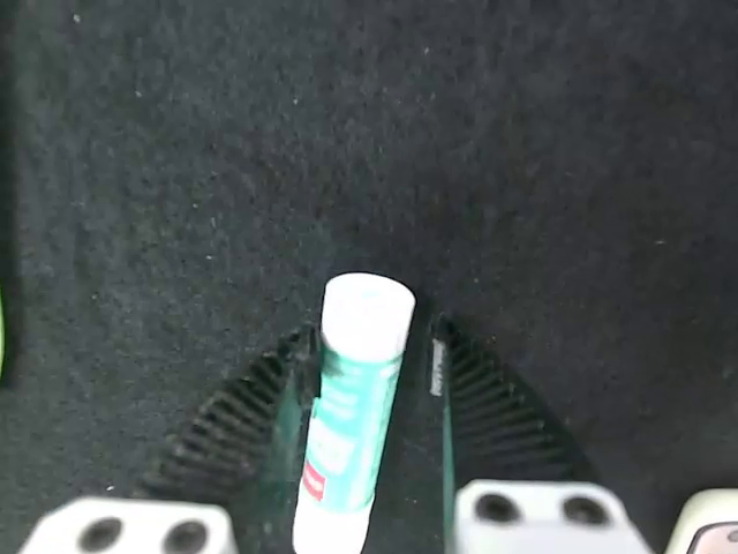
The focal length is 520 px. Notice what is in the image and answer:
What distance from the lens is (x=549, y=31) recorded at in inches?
3.94

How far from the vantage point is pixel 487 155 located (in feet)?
0.362

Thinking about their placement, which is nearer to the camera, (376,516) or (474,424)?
(474,424)

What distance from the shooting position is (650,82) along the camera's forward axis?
103 mm

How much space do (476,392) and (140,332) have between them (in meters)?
0.083

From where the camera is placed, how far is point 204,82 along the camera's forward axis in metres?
0.105

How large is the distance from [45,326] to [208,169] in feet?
0.197

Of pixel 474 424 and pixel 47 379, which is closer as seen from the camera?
pixel 474 424

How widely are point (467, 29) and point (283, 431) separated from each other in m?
0.085

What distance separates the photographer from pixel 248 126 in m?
0.109

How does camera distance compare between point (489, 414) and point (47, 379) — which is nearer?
point (489, 414)

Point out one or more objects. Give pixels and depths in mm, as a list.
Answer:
- glue stick (352, 404): 123 mm

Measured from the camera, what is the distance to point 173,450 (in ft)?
0.297

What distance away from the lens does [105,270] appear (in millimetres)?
124

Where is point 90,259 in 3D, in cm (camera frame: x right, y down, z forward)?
(-6.3, -0.3, 12.2)

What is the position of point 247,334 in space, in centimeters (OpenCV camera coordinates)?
(-2.9, 1.6, 13.0)

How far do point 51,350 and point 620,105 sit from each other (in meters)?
0.144

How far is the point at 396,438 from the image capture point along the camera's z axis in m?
0.143
